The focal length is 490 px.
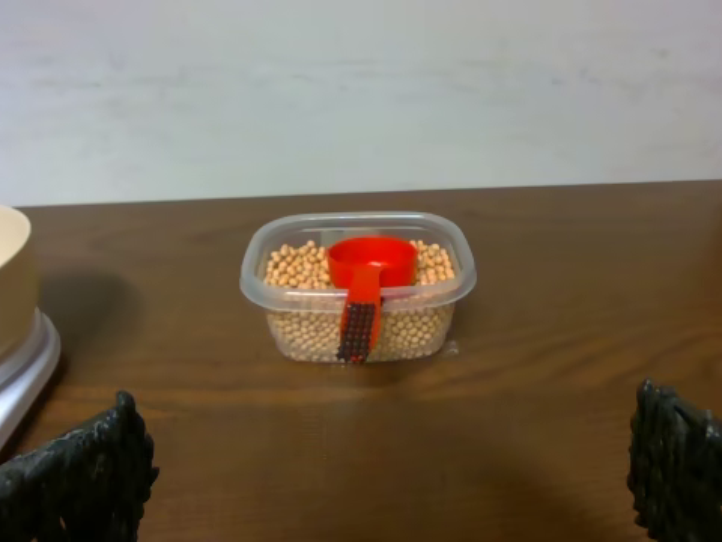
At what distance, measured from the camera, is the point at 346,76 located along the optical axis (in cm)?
54.1

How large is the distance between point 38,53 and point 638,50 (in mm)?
654

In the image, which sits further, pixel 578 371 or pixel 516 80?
pixel 516 80

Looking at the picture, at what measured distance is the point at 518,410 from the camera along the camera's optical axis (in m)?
0.31

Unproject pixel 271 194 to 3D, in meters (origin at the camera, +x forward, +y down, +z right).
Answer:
(0.611, -0.094, -0.110)

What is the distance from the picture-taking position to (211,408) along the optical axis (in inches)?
12.63

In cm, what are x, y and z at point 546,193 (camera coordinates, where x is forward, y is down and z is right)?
(59.9, -9.7, 23.2)

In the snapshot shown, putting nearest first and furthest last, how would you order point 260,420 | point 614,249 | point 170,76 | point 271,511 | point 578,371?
point 271,511 < point 260,420 < point 578,371 < point 614,249 < point 170,76

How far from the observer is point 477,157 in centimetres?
60.1

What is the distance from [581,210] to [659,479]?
0.53 meters

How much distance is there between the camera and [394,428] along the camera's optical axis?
0.989ft

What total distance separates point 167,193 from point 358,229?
0.32 metres

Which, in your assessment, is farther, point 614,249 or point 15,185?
point 15,185

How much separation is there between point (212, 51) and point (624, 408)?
0.50 meters

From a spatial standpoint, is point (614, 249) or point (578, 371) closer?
point (578, 371)

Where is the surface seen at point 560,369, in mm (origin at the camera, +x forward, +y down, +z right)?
(336, 69, 140)

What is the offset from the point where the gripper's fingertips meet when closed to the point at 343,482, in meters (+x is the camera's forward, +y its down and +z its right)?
(0.177, 0.083, -0.013)

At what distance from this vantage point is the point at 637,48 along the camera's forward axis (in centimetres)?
54.5

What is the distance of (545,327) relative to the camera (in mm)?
378

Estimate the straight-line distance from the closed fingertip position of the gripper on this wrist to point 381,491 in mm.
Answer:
190

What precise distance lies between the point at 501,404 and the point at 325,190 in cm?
37.7

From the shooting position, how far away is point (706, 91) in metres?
0.57

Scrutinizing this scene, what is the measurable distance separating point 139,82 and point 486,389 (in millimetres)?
475

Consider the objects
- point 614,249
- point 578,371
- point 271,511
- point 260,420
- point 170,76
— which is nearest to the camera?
point 271,511

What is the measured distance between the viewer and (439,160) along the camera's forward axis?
600mm

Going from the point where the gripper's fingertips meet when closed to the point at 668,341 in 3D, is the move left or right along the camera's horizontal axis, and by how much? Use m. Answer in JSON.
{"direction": "right", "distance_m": 0.229}

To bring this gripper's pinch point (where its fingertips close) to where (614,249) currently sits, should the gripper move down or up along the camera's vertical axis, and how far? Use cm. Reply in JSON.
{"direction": "up", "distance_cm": 5.6}
